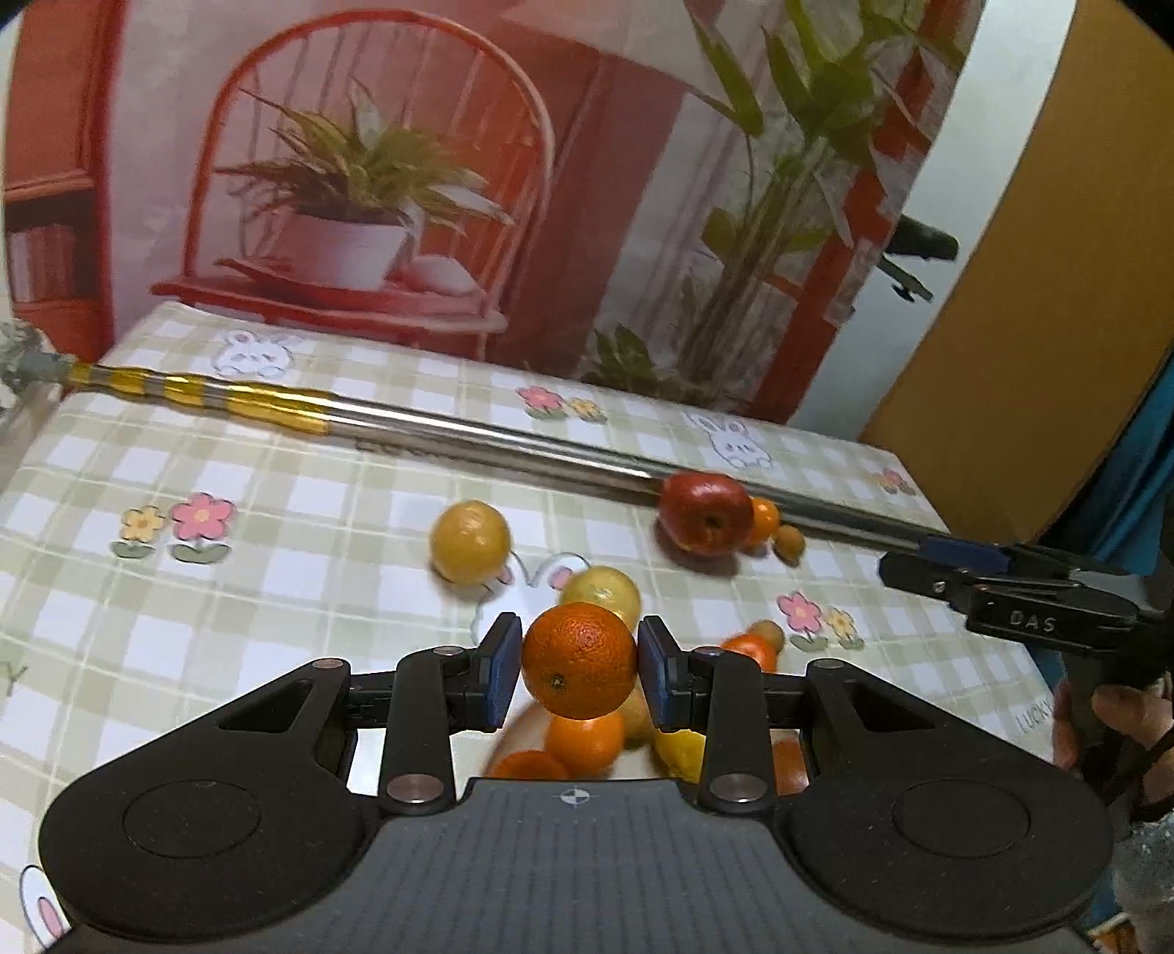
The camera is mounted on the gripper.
Prompt: From the camera's point of view, which is nearer: the yellow fruit at (470, 541) or the red apple at (706, 511)?
Response: The yellow fruit.

Prompt: will need to grip the red apple at (706, 511), how wide is it
Response: 63 millimetres.

Prompt: Determine whether the yellow fruit at (470, 541) is wider than 80 millimetres. True or false?
Response: False.

Prompt: distance camera the yellow-green fruit at (682, 746)
Response: 219 millimetres.

